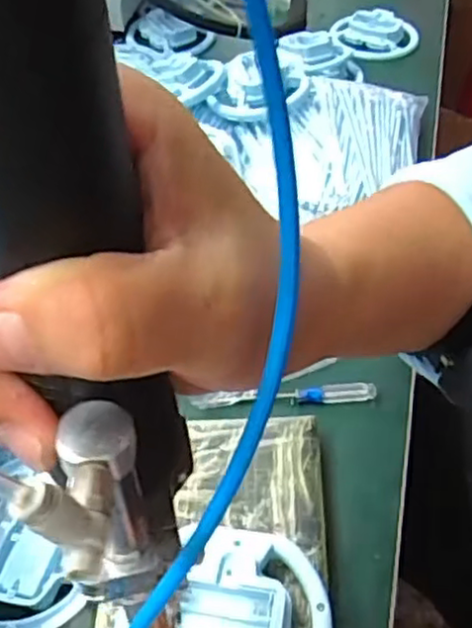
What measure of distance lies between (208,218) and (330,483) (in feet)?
0.992

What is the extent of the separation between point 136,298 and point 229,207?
41 mm

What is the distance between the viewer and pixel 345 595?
0.381 metres

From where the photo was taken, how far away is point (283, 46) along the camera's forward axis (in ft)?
2.465

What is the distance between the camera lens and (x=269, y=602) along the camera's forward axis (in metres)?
0.340

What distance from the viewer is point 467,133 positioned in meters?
1.140

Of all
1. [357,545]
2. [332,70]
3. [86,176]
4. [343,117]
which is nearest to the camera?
[86,176]

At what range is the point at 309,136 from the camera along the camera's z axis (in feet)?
2.071

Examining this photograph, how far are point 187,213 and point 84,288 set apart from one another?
0.033 m

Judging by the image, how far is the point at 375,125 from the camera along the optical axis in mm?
625

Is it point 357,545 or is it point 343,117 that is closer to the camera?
point 357,545

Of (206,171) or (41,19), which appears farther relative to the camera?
(206,171)

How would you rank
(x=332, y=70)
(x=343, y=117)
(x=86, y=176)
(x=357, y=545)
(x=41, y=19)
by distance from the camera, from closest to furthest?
(x=41, y=19), (x=86, y=176), (x=357, y=545), (x=343, y=117), (x=332, y=70)

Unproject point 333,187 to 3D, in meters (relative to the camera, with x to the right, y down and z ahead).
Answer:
(0.082, -0.106, 0.565)

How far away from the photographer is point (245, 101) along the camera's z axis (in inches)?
25.61

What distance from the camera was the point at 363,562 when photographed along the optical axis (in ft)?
1.293

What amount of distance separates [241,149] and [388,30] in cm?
30.0

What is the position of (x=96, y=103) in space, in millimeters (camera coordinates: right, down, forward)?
(-26, -39, 125)

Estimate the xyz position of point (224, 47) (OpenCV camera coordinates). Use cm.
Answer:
(-1.4, -32.0, 80.6)

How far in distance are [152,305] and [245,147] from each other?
1.799 feet

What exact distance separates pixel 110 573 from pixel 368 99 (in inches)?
22.53

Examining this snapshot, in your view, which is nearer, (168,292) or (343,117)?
(168,292)

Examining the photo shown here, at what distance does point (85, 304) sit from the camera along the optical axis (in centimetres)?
11.8
